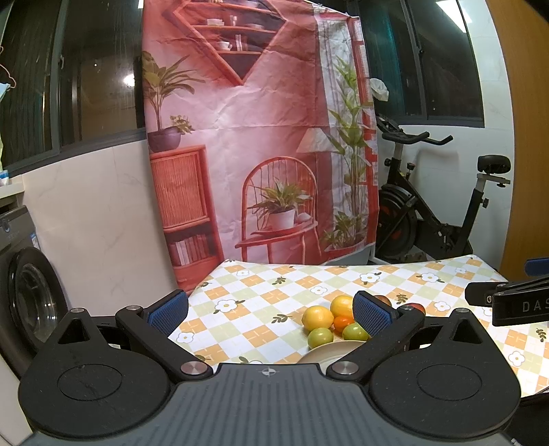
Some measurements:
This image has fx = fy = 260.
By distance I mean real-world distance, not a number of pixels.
Straight-line distance, the point at (229, 361) to the point at (304, 95): 113 cm.
Straight-line distance, the point at (455, 127) to the point at (316, 109): 94 cm.
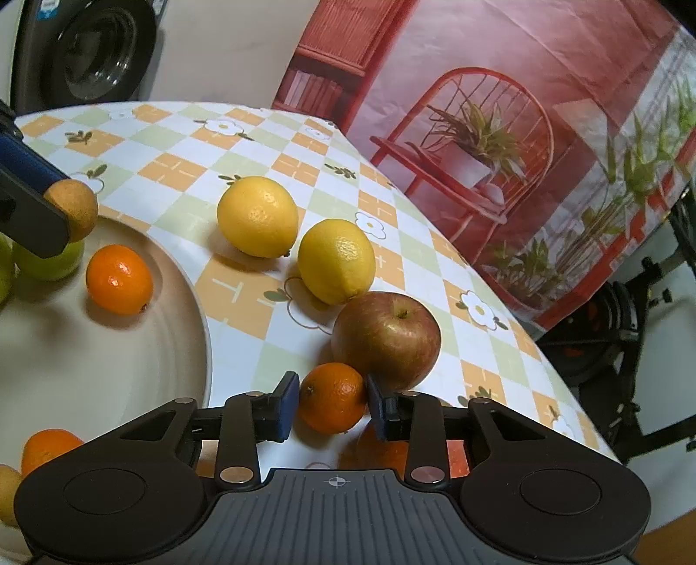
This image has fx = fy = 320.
Straight-line distance, the point at (527, 245) to the point at (465, 124): 43 cm.
Straight-line distance, the point at (361, 320) to the point at (378, 319): 1 cm.
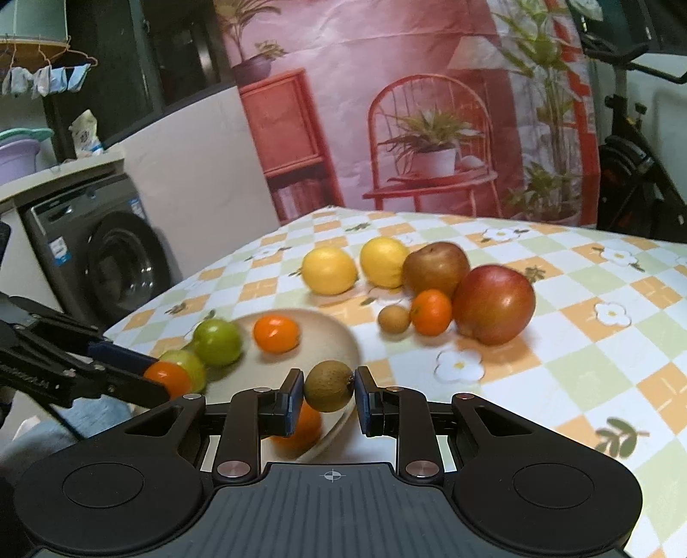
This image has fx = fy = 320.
Straight-line distance, the point at (299, 113) to the point at (118, 187): 83 cm.
Straight-line distance, the point at (133, 315) to the point at (410, 301): 46 cm.
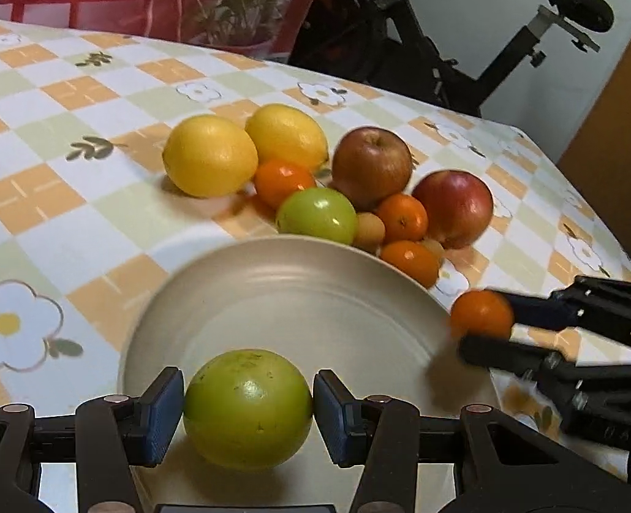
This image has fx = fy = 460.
Straight-line distance, the point at (514, 241) to the point at (103, 449): 43 cm.
Straight-line distance, the point at (318, 57) to the point at (207, 303): 142 cm.
